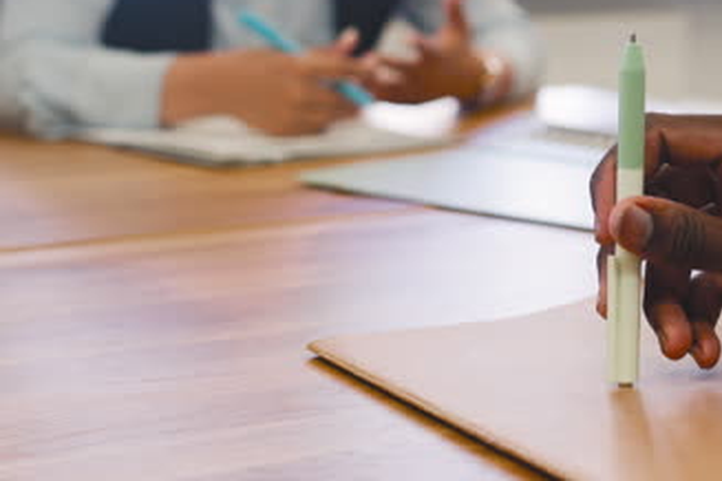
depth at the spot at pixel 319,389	0.93 metres
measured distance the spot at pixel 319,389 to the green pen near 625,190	0.16 metres
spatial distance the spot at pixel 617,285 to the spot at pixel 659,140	0.07 metres
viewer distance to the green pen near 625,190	0.88 metres
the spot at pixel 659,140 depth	0.92 metres
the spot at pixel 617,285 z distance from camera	0.89 metres
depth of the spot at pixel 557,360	0.94 metres
